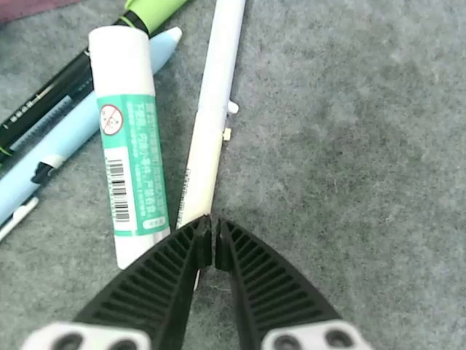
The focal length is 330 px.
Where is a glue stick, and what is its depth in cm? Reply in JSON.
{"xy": [119, 47], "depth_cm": 10.5}
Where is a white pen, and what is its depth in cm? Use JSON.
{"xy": [214, 106], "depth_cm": 13.0}
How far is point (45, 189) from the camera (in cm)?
12.6
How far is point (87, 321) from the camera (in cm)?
7.8
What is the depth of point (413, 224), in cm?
14.5
